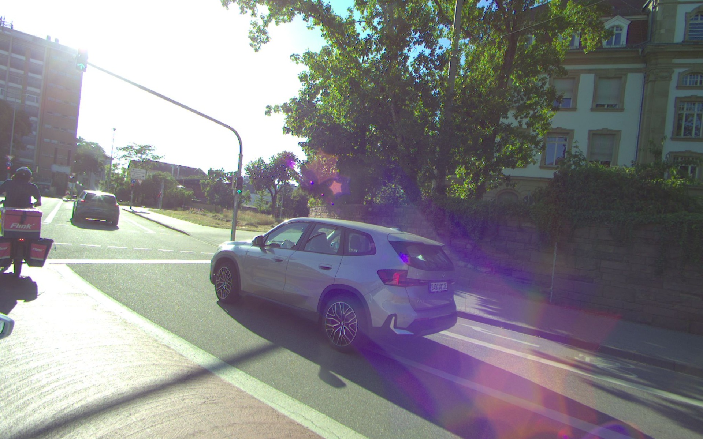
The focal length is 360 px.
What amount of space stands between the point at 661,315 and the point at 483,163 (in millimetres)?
8998

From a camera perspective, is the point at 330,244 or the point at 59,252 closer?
the point at 330,244

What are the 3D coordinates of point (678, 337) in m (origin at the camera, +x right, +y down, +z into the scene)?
(6.64, 2.13, 7.37)

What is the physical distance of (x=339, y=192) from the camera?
17101 mm

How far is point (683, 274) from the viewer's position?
7926 millimetres

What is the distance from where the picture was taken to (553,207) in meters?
9.58

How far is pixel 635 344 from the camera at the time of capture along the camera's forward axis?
6.61 m

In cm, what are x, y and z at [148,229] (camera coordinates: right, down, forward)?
(-1170, 1, 2061)

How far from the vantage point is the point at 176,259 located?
10.6 m

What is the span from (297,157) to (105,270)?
50273mm

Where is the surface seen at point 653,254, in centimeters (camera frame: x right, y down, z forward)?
(689, 55, 829)

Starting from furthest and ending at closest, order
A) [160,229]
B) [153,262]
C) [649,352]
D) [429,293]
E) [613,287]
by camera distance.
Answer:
[160,229]
[153,262]
[613,287]
[649,352]
[429,293]

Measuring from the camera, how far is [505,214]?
1047 cm

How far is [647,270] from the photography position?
27.3 ft

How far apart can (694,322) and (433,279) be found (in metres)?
7.54

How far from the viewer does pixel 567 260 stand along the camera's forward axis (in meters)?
9.38

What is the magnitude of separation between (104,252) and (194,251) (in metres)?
3.37

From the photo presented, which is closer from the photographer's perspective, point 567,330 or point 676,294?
point 567,330

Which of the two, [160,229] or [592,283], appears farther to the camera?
[160,229]

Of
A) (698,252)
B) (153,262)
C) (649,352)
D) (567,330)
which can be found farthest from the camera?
(153,262)

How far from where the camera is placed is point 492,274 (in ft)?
35.1

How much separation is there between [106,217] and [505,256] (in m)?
18.9

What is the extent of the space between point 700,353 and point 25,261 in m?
11.7
